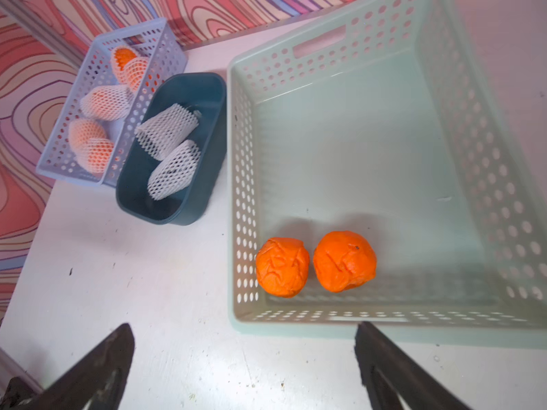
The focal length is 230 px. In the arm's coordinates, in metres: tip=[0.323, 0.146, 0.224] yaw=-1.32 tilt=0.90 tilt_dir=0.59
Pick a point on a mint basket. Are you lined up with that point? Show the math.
Mint basket: pixel (497, 177)
Spot straight below the gripper: (305, 315)
Error right in the image ≈ 0.170 m
Error up in the image ≈ 0.104 m
Image right, in the arm's axes = (cos(yaw), sin(yaw)) = (cos(-1.32), sin(-1.32)) = (0.248, -0.969)
Image up, in the arm's axes = (-sin(yaw), cos(yaw)) = (0.969, 0.248)
Move = error right · image right + error up · image up = 0.170 · (0.248, -0.969) + 0.104 · (0.969, 0.248) = (0.143, -0.139) m
New position = tip + move = (0.323, 0.146) + (0.143, -0.139) = (0.466, 0.007) m
Distance to move = √(0.143² + (-0.139)²) = 0.199 m
Lined up (within 0.02 m)? 0.199 ≥ 0.02, so no
